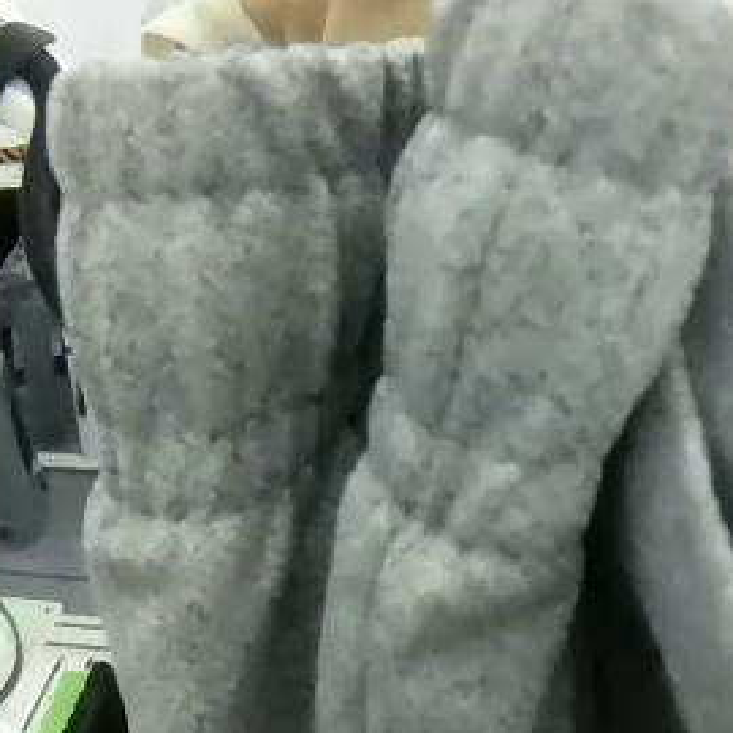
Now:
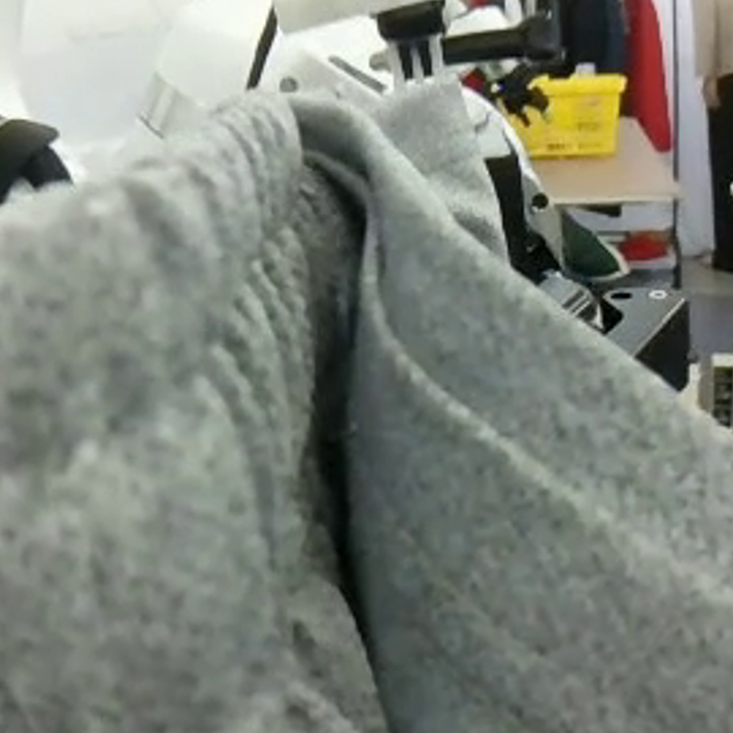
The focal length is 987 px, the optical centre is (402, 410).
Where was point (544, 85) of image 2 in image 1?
hidden
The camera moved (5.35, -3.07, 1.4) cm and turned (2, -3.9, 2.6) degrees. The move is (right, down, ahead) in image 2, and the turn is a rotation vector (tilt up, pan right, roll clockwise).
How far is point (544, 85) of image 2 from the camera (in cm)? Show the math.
In image 1: hidden, so can't triangulate
Depth by eye ≈ 242.9 cm
